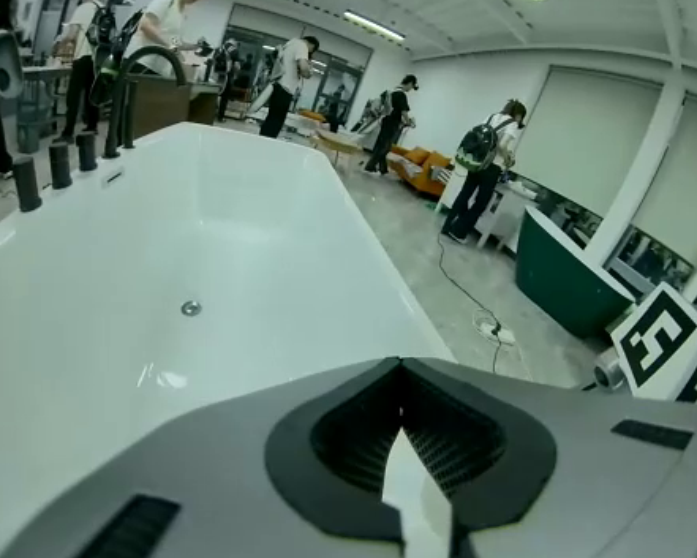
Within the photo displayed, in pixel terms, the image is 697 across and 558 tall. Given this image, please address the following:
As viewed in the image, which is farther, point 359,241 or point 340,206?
point 340,206

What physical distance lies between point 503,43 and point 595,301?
378.8 centimetres

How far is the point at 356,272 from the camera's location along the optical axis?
529 mm

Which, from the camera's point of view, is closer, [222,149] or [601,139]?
[222,149]

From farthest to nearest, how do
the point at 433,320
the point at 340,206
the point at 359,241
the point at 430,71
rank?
the point at 430,71
the point at 433,320
the point at 340,206
the point at 359,241

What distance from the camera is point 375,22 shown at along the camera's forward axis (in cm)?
272.0

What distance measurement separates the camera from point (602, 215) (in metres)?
1.550

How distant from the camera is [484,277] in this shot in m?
1.874

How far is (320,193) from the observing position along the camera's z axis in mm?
871

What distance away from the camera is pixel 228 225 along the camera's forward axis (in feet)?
3.777

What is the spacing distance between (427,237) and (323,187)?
161.6cm

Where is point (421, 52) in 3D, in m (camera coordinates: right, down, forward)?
(1.410, -5.063, 3.756)

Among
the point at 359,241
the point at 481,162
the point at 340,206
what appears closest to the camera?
the point at 359,241

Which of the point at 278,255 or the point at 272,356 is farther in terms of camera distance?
the point at 278,255

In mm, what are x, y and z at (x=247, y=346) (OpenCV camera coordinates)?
(-312, 211, 732)

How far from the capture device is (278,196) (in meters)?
1.177

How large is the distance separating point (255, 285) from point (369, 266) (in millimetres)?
603

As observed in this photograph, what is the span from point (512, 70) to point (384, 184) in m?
2.694

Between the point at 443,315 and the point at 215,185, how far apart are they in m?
1.417

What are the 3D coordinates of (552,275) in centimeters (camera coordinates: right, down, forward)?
(161.2, 2.6, 148.8)

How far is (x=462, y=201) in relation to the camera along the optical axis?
2.233 meters

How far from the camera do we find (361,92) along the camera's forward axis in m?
4.678

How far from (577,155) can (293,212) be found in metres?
3.057
